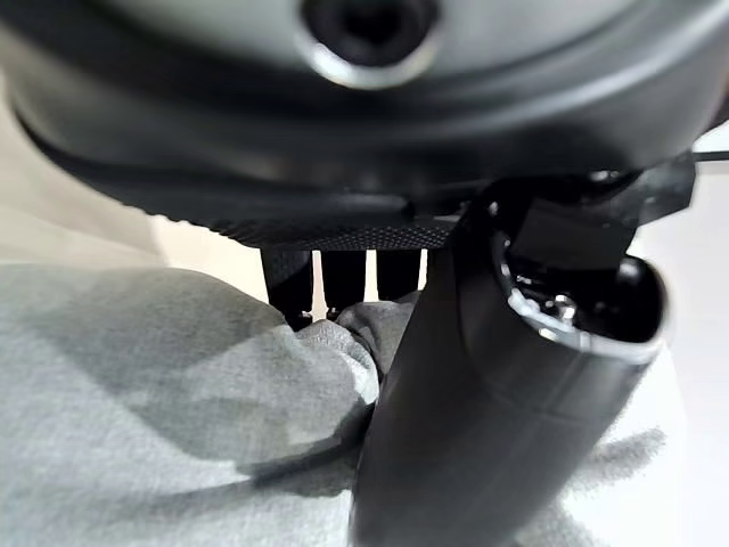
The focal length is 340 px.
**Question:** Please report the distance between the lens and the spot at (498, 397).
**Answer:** around 6.6 centimetres

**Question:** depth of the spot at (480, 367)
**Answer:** around 6.6 centimetres

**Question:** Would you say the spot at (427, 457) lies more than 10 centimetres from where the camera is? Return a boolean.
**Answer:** false

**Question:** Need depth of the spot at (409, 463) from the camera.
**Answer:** around 8.4 centimetres

